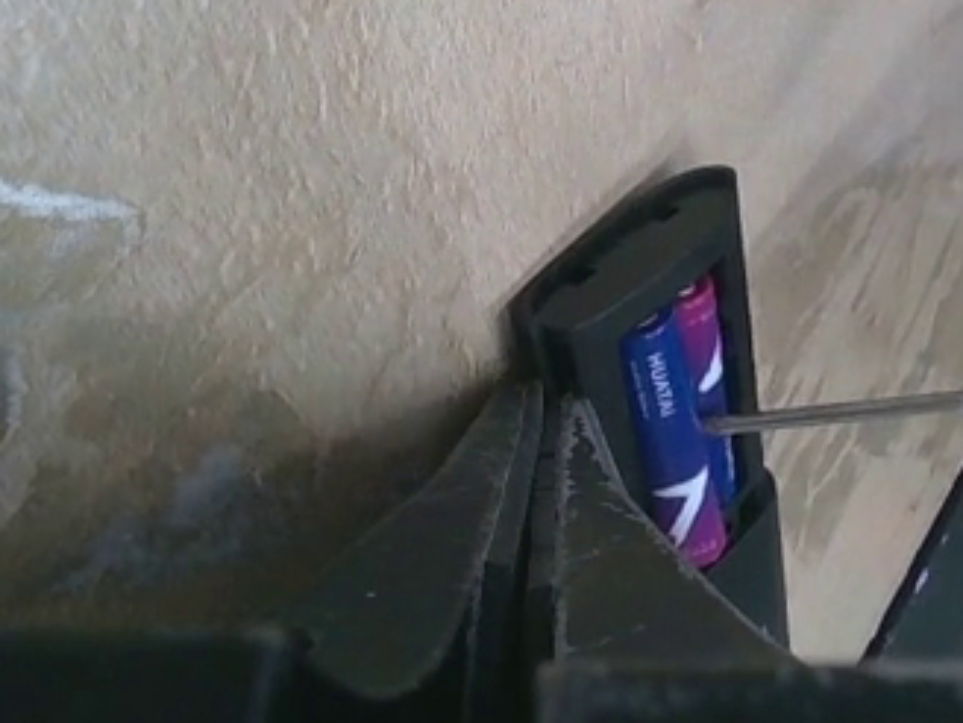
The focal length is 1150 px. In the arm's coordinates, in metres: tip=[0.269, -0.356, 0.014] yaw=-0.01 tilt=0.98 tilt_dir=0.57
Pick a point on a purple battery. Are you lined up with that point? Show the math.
Purple battery: at (676, 448)
Going straight down, the gripper lands at: (511, 406)
Offset right in the picture ≈ 0.017 m
Offset up in the picture ≈ -0.009 m
Picture right, in the arm's axes = (cos(yaw), sin(yaw)) = (cos(-0.01), sin(-0.01)) = (1.000, -0.010)
Picture up, in the arm's axes = (-sin(yaw), cos(yaw)) = (0.010, 1.000)
Move = offset right * picture right + offset up * picture up = 0.017 * (1.000, -0.010) + (-0.009) * (0.010, 1.000) = (0.017, -0.009) m
New position = tip + move = (0.269, -0.356) + (0.017, -0.009) = (0.286, -0.365) m
Distance to move = sqrt(0.017^2 + (-0.009)^2) = 0.019 m
Lined up (within 0.02 m)? 0.019 < 0.02, so yes
